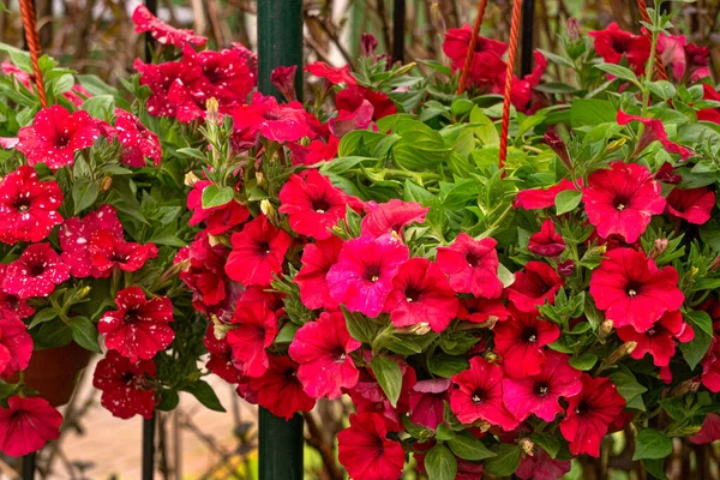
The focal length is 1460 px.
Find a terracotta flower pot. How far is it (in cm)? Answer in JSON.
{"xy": [57, 372], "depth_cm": 130.3}
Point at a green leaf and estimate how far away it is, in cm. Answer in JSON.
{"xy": [388, 377], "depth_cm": 109.8}
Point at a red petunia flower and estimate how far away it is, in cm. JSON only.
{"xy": [635, 289], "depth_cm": 110.8}
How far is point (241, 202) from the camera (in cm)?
116.1
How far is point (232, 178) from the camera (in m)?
1.173
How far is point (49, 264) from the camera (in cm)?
121.7
